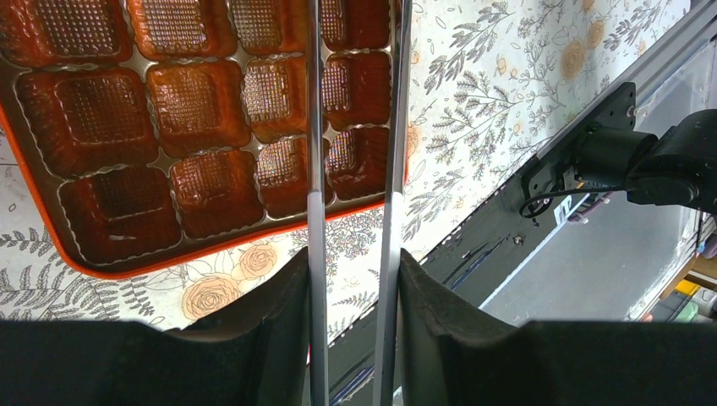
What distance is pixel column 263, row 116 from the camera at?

19.4 cm

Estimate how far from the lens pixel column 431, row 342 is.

7.1 cm

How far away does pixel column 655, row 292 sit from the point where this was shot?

75.4 cm

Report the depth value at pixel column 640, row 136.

36.8 cm

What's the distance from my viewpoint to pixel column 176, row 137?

17.3 cm

